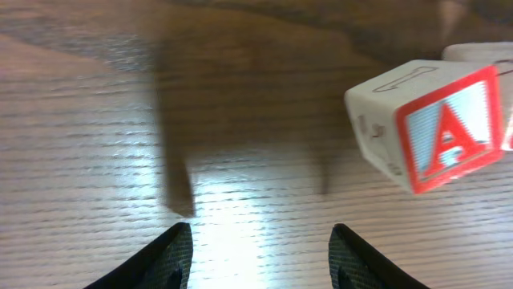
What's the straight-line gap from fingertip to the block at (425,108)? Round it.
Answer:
0.07 m
